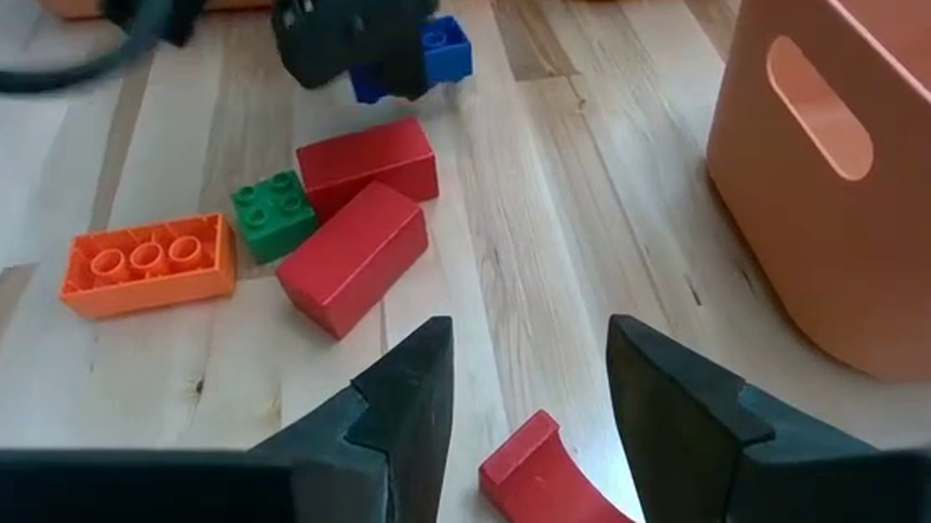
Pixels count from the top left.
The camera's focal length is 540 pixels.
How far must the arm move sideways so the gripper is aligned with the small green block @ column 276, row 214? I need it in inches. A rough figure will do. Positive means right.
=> -4
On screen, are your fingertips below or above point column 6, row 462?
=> Above.
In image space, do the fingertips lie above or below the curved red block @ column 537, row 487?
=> Above.
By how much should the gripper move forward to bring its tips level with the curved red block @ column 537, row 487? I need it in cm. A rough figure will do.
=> 5
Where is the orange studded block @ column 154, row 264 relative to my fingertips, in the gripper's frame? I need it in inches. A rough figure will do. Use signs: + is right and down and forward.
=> (-6, 1, 4)
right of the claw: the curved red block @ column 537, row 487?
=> Yes.
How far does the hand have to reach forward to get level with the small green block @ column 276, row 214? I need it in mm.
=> 140
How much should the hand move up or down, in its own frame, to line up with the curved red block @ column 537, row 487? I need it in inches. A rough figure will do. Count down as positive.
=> 3
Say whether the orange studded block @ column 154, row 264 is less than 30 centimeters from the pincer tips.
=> Yes.
